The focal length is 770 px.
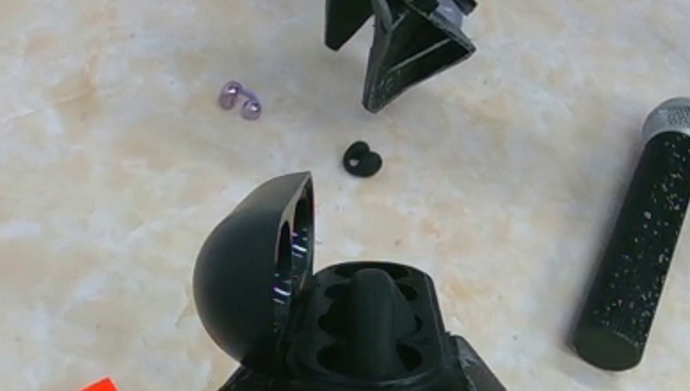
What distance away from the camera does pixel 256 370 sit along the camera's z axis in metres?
0.111

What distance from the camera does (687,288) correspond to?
0.490 metres

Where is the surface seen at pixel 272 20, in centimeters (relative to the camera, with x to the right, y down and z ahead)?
(-5.4, -13.2, 60.0)

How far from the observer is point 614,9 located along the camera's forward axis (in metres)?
0.693

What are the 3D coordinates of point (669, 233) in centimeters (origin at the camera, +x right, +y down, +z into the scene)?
(20.2, 2.4, 47.1)

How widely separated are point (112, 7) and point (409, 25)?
0.795ft

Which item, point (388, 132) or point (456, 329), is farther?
point (388, 132)

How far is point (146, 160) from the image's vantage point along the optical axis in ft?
1.594

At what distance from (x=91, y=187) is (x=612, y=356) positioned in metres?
0.320

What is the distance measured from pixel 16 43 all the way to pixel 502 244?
353 millimetres

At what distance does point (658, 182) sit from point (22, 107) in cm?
41.2

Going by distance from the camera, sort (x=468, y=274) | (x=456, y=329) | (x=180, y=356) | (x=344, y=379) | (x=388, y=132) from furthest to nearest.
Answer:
(x=388, y=132)
(x=468, y=274)
(x=456, y=329)
(x=180, y=356)
(x=344, y=379)

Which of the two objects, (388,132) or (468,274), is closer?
(468,274)

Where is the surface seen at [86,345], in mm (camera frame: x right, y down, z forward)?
(-134, 78, 396)

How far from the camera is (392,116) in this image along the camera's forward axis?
0.550 m

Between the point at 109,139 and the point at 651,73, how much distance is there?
43.4cm

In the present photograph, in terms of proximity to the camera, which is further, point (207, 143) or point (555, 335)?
point (207, 143)

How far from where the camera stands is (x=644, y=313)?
1.401ft

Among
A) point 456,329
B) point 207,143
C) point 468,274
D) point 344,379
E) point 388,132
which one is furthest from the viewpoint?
point 388,132

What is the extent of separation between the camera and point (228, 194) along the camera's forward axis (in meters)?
0.479

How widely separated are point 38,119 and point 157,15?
0.134 meters

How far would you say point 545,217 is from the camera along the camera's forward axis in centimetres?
51.0

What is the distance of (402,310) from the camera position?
116 millimetres
